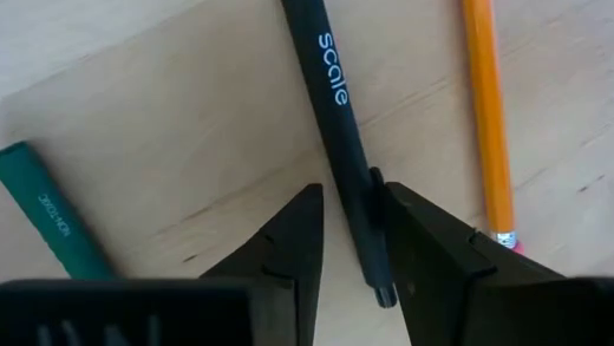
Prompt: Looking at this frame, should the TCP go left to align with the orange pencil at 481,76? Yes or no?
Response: No

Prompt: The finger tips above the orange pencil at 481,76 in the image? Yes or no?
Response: No

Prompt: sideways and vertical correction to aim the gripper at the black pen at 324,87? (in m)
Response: Left 0.008 m and up 0.034 m

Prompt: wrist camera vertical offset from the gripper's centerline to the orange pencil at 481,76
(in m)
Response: Up 0.035 m

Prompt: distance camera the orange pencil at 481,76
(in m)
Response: 0.110 m

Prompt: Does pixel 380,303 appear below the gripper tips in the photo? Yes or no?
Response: Yes

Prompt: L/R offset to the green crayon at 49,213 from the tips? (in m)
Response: Left 0.071 m

